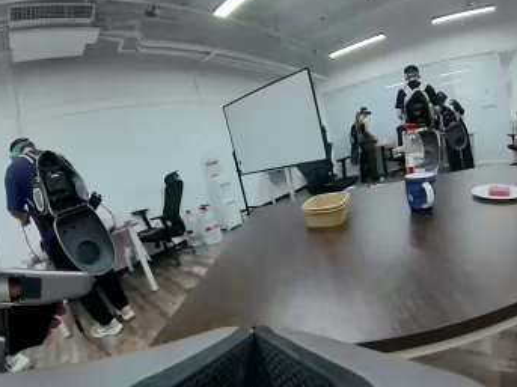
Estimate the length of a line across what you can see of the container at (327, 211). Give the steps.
Actual size: about 12.4 cm
Opposite edges: (304, 214), (349, 209)
Apparent size = sqrt((349 - 304)^2 + (214 - 209)^2) = 45 px
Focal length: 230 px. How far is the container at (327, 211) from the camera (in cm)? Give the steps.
Distance = focal length * actual size / apparent size = 230 * 12.4 / 45 = 63.4 cm
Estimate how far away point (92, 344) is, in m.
1.43
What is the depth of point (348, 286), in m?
0.33
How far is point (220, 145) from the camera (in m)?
4.05
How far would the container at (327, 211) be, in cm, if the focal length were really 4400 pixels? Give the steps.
Distance = focal length * actual size / apparent size = 4400 * 12.4 / 45 = 1212.4 cm
